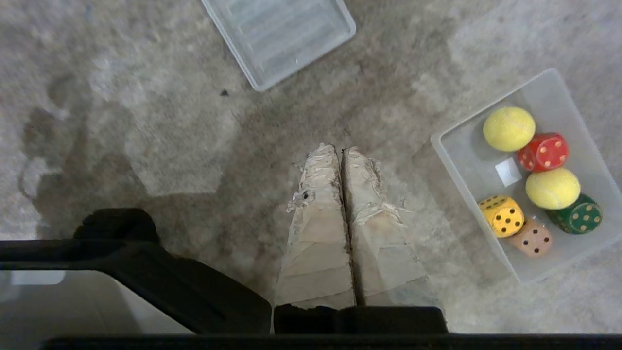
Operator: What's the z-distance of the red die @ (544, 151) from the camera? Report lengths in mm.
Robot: 435 mm or so.
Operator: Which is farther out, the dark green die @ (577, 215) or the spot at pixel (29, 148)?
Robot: The spot at pixel (29, 148) is more distant.
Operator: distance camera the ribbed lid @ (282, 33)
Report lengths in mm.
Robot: Its depth is about 474 mm.
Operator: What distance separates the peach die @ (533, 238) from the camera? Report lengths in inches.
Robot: Somewhere near 17.9 in.
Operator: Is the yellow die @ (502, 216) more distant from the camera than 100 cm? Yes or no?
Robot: No.
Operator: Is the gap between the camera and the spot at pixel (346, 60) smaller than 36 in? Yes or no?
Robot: Yes.
